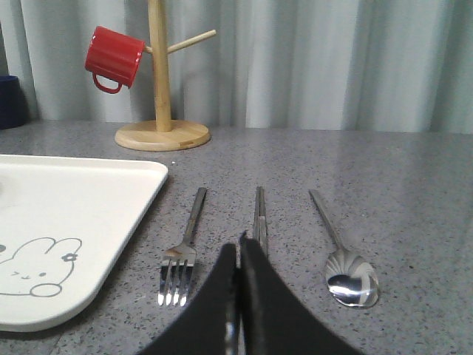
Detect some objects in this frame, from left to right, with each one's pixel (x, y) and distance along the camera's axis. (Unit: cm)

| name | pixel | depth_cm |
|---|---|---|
| white tray | [65, 222] | 33.4 |
| red mug | [112, 55] | 49.8 |
| wooden mug tree | [163, 133] | 57.2 |
| silver fork | [177, 267] | 25.7 |
| silver fork | [260, 228] | 33.1 |
| silver spoon | [353, 282] | 25.9 |

